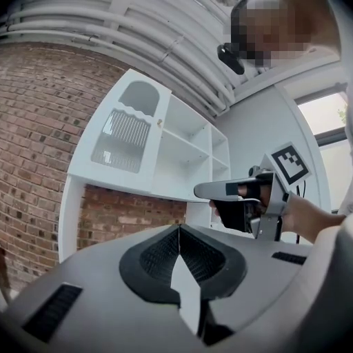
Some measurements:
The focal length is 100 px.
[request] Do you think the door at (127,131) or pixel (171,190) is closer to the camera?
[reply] The door at (127,131).
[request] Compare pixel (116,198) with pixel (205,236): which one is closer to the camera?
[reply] Pixel (205,236).
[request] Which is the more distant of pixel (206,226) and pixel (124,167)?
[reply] Pixel (206,226).
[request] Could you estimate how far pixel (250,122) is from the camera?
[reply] 107.4 centimeters.
